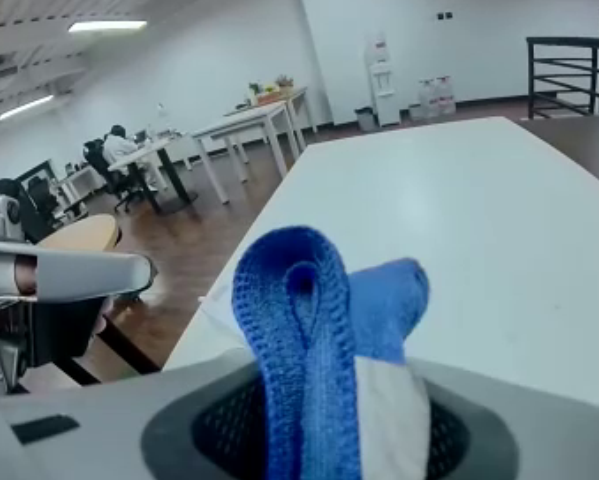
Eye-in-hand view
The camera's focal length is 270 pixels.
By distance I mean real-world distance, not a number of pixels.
The distance of the spot at x=181, y=119 from the spot at x=161, y=242 is about 2.74 meters.
Depth comparison of the spot at x=198, y=96 and the spot at x=274, y=96: the farther is the spot at x=198, y=96.
Measured from the camera, the farther of the spot at x=235, y=0 and the spot at x=500, y=11 is the spot at x=235, y=0.
